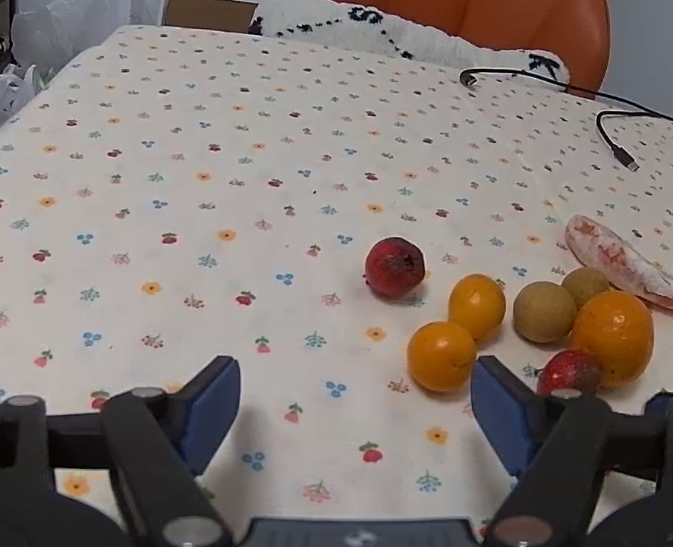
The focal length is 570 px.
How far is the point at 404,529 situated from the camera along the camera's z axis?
6.3 centimetres

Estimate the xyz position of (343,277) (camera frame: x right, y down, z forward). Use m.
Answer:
(0.003, 0.002, 0.241)

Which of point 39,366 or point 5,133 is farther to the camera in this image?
point 5,133

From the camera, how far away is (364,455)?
0.176 m

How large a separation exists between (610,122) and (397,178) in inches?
12.01

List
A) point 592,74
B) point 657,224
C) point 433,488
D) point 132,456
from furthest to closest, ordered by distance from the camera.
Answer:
point 592,74 > point 657,224 > point 433,488 > point 132,456

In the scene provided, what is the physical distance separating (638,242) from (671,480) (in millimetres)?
293

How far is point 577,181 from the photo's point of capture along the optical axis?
36.5 centimetres

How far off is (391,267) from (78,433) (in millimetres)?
154

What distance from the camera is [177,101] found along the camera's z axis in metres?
0.339

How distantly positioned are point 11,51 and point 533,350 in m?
1.631

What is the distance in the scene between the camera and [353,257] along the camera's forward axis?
0.828 ft

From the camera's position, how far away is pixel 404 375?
0.675ft

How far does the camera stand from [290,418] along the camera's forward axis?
182 mm

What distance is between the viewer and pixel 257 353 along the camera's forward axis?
20.0cm

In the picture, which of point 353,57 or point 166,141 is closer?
point 166,141

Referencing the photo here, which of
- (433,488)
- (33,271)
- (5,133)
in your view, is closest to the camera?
(433,488)

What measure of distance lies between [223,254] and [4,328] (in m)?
0.097

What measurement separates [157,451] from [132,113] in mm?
281

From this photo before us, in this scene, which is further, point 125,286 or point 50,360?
point 125,286

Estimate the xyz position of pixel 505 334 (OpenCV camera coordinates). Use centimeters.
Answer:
(7.2, 2.7, 23.2)

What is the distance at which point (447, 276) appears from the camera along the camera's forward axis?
25.5 centimetres

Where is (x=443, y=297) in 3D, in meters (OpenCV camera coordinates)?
(0.047, 0.011, 0.244)
